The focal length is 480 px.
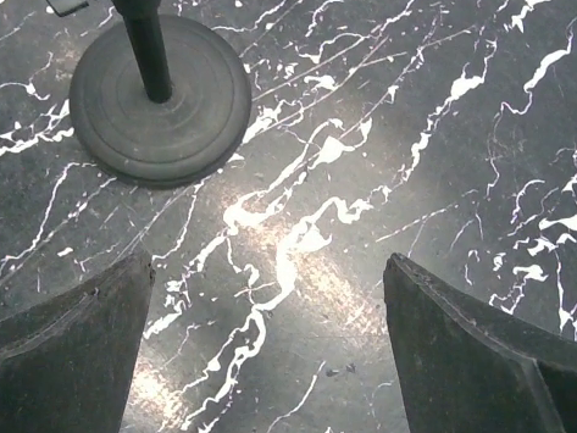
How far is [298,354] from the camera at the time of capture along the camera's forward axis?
29.9 centimetres

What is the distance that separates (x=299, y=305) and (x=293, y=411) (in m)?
0.063

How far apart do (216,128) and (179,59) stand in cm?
5.0

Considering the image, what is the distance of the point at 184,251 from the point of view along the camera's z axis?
0.981 ft

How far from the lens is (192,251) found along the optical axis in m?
0.299

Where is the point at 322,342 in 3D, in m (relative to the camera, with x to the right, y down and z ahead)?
(0.021, 0.078, 0.302)

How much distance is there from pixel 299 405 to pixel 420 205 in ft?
0.492

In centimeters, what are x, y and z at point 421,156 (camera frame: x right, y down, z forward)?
(9.1, -4.1, 32.9)

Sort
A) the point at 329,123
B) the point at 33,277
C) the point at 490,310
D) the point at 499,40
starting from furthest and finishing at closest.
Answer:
the point at 499,40 > the point at 329,123 > the point at 33,277 > the point at 490,310

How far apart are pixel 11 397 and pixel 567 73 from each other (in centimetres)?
40.0

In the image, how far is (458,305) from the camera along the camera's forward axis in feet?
0.332

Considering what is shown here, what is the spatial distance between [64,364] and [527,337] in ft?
0.271

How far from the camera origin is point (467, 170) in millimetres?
332

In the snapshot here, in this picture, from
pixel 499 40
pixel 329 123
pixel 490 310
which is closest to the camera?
pixel 490 310

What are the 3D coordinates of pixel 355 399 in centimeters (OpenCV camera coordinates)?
(4.1, 11.3, 30.0)

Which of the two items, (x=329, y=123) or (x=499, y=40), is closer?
(x=329, y=123)

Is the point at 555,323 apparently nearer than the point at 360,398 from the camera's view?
No

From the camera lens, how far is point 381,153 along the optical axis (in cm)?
32.6

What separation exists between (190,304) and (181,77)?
0.141m

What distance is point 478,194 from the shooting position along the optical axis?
13.01 inches

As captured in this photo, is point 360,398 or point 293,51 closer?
point 360,398

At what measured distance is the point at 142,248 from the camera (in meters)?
0.296

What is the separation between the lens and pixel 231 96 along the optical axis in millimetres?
305
